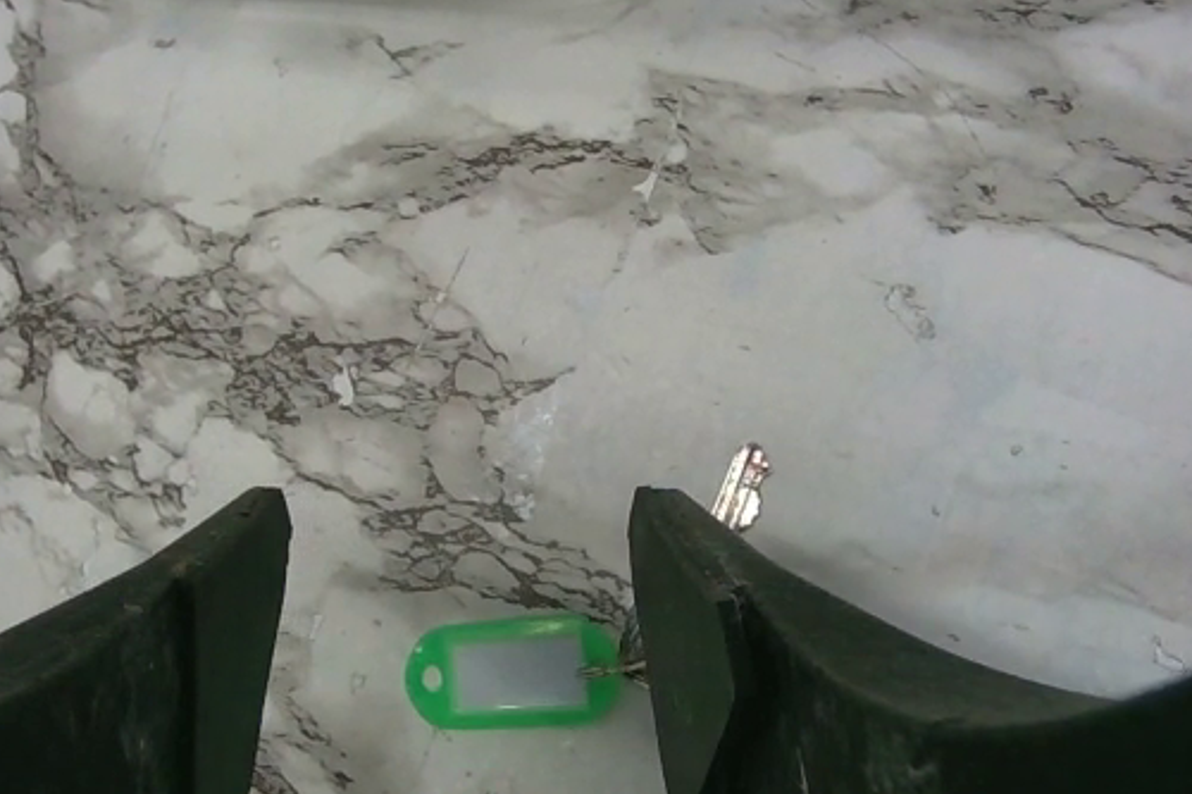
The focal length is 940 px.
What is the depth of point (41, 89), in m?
0.293
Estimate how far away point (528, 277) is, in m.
0.215
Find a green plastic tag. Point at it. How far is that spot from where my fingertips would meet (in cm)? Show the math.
Where the fingertips would meet: pixel (457, 506), depth ≈ 14.9 cm
Green plastic tag: pixel (520, 671), depth ≈ 19.9 cm
Ahead = object depth - fingertip depth = 19.9 - 14.9 = 5.0 cm
Right of the fingertips ≈ 1.1 cm
Down from the fingertips ≈ 4.1 cm
Straight-line distance = √(ahead² + right² + down²) = √(5.0² + 1.1² + 4.1²) = 6.6 cm
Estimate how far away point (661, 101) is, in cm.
21.0
